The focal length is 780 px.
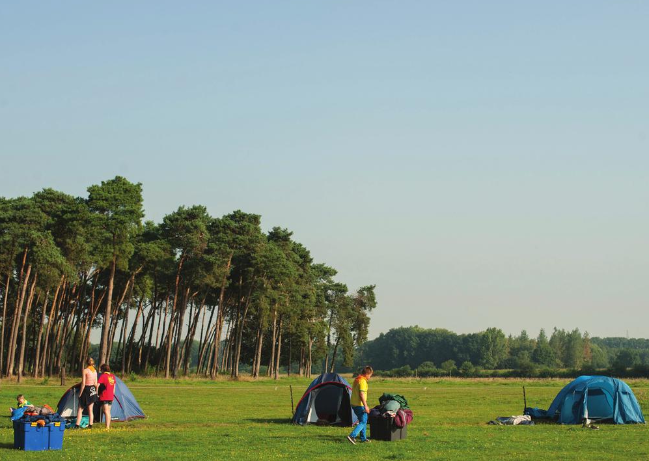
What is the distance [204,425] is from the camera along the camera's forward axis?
28.3m

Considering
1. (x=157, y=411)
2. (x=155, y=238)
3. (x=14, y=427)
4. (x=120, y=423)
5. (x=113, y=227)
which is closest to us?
(x=14, y=427)

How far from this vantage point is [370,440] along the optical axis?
22.9 metres

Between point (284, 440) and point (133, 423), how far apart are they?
7538mm

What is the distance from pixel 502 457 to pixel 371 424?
4.78 m

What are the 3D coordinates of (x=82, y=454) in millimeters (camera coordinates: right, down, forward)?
(-6021, 5574, 19417)

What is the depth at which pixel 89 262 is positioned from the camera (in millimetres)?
66613

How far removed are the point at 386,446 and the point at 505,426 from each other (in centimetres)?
853

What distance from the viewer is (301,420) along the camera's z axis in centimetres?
2844

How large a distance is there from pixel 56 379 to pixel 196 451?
5309cm

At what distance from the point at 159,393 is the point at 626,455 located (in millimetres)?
35910

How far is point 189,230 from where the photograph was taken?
77.7 metres

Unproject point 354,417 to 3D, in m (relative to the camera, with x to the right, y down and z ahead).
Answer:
(1.07, 6.66, 27.77)

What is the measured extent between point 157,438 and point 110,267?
162 ft

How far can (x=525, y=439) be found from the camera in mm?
23604

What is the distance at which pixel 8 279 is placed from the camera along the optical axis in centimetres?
6546

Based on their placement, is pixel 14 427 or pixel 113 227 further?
pixel 113 227

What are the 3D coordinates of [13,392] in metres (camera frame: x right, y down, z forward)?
(-18.31, 9.54, 45.90)

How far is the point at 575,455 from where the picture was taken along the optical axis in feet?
65.8

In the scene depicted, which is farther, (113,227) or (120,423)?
(113,227)

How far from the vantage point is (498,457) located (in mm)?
19675

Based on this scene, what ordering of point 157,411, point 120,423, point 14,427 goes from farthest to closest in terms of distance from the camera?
point 157,411
point 120,423
point 14,427

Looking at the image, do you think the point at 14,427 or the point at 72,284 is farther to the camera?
the point at 72,284
